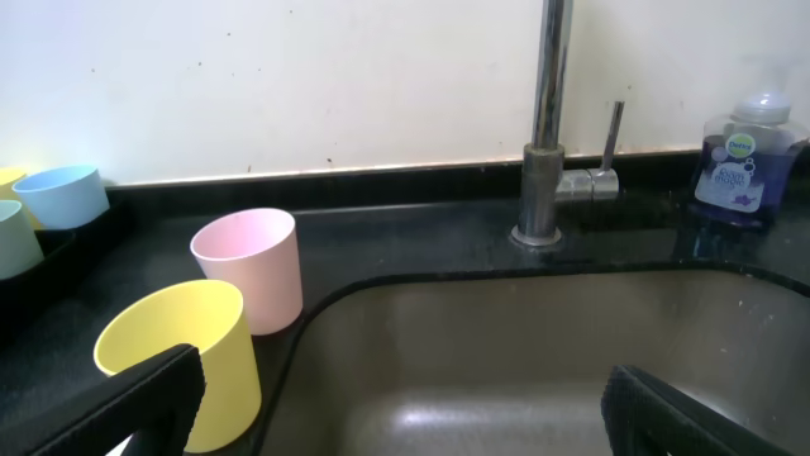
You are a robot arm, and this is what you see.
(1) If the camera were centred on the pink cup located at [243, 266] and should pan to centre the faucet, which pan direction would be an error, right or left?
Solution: left
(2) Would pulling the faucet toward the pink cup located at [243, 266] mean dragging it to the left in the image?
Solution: yes
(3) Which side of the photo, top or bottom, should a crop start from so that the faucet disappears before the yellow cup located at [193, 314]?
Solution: top
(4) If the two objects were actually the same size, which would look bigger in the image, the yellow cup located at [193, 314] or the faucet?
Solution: the yellow cup
